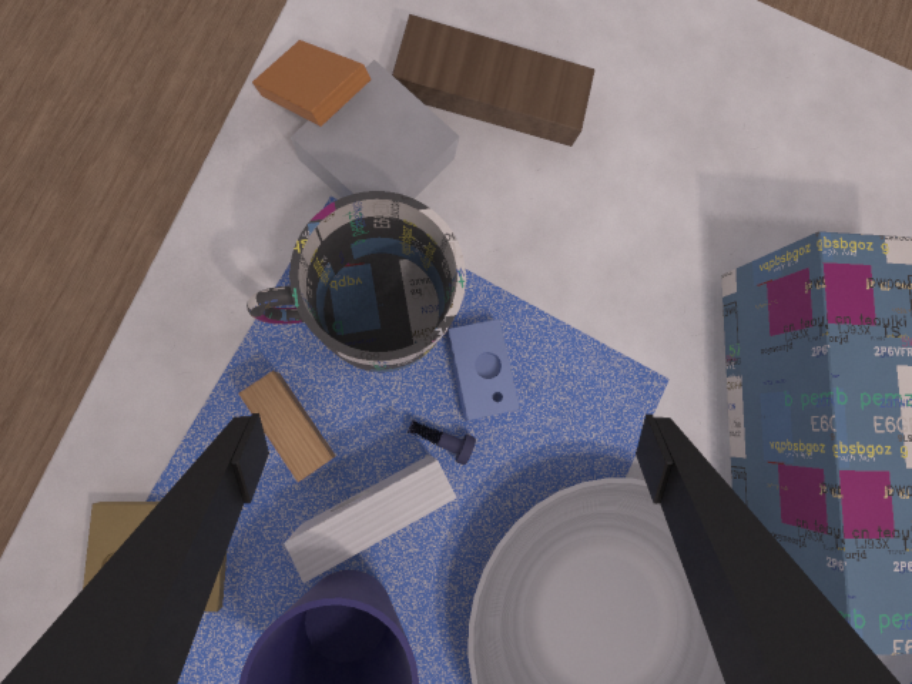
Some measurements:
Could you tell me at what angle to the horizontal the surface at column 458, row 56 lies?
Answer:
0 deg
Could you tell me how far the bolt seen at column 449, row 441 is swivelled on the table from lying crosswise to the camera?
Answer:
23 deg
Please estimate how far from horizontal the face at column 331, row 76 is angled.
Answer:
32 deg
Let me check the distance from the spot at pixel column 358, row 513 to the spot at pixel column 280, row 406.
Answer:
8.2 cm
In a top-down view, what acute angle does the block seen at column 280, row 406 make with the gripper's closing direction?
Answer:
55 deg
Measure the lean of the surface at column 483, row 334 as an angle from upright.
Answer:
90 deg
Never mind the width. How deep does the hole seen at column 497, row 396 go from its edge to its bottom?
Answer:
1.1 cm
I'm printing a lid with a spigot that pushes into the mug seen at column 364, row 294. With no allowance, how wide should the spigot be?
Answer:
8.0 cm
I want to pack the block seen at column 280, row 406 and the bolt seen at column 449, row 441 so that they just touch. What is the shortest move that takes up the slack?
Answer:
4.7 cm
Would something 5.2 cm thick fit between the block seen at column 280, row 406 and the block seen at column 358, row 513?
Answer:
No
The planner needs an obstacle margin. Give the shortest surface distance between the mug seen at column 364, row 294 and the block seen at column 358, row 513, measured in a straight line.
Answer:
5.6 cm
